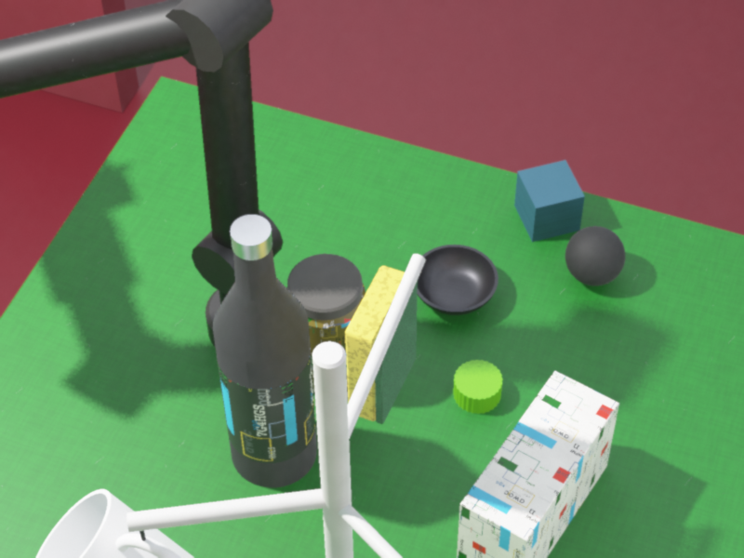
[INFO] farther of the sponge at (366, 338) and the cube at (549, 200): cube
[INFO] the bottle at (264, 365) distance from viewpoint (feet): 4
[INFO] depth excess of point (463, 85) over point (648, 435) (feet): 5
[INFO] depth to the bowl at (457, 279) (feet): 5
[INFO] point (64, 542) depth (from camera) (feet): 4
[INFO] depth of point (585, 445) (feet): 4
[INFO] depth reading for point (502, 265) (feet): 5
